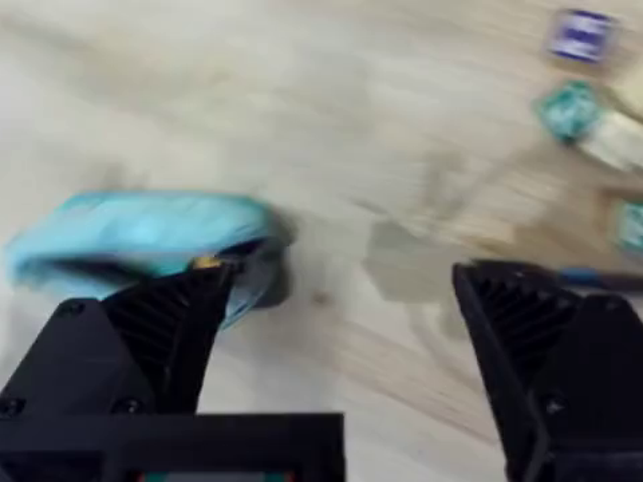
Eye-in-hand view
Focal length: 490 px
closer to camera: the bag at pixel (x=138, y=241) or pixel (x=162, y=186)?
The bag at pixel (x=138, y=241).
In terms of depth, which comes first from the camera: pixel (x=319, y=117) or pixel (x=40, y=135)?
Pixel (x=319, y=117).
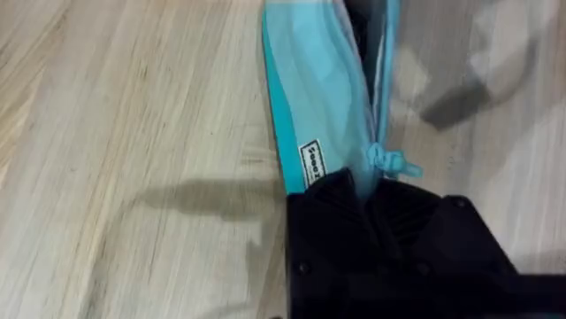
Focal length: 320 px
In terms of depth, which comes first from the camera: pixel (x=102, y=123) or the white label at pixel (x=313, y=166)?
The white label at pixel (x=313, y=166).
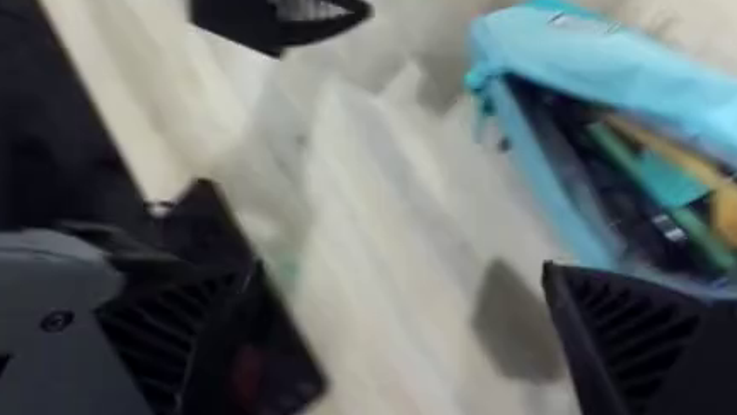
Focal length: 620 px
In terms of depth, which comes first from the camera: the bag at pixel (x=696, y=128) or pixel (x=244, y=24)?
The bag at pixel (x=696, y=128).
